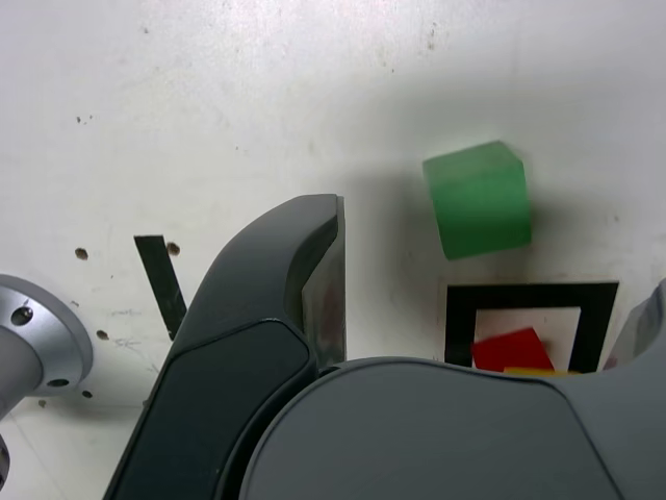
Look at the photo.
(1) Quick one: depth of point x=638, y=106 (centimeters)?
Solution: approx. 18.7 centimeters
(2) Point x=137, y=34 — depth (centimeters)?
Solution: approx. 19.8 centimeters
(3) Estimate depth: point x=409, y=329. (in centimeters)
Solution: approx. 25.9 centimeters
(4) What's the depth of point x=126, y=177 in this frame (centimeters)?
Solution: approx. 23.3 centimeters
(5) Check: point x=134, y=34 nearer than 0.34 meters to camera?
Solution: yes
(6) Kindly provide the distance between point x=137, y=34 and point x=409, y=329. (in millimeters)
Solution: approx. 222 millimeters
